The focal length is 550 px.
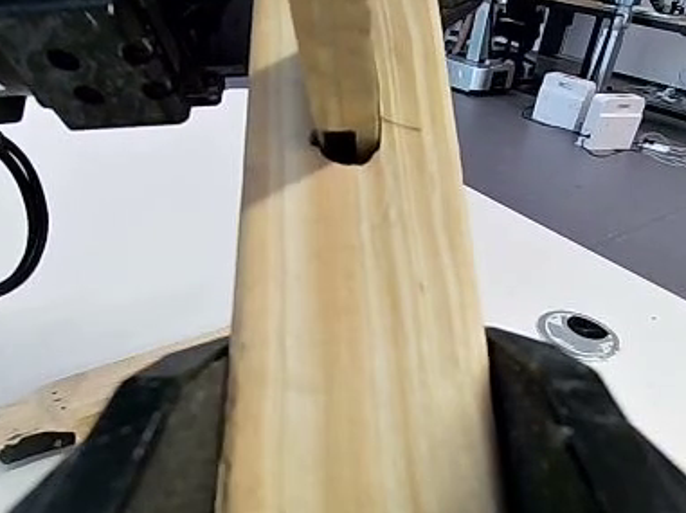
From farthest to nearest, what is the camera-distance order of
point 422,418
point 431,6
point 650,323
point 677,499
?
1. point 650,323
2. point 431,6
3. point 422,418
4. point 677,499

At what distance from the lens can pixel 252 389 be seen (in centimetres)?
8.3

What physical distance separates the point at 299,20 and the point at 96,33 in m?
0.081

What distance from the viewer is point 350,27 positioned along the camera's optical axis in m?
0.080

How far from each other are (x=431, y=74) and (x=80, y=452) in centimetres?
9.0

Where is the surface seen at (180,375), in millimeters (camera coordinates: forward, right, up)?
(75, -22, -16)

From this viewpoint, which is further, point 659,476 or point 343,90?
point 343,90

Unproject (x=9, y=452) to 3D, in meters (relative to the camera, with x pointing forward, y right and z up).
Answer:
(0.255, -0.150, -0.089)

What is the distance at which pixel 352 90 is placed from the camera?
0.300 ft

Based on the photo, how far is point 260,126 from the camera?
10.8cm

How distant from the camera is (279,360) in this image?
0.278ft

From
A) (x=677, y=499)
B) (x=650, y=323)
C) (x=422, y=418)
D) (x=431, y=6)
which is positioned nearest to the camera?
(x=677, y=499)

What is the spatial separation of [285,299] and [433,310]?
24 millimetres

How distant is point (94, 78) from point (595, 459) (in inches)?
5.79

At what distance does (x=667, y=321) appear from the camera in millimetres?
396

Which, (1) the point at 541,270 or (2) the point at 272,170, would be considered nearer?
(2) the point at 272,170

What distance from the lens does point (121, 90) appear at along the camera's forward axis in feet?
0.503

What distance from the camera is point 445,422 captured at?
78 millimetres

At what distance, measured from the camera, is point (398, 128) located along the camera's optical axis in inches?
4.10

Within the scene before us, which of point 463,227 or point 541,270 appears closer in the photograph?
point 463,227

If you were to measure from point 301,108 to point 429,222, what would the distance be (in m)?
0.034

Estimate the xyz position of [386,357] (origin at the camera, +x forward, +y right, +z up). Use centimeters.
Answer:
(8.4, 0.7, -1.6)

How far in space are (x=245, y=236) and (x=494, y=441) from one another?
2.11 inches
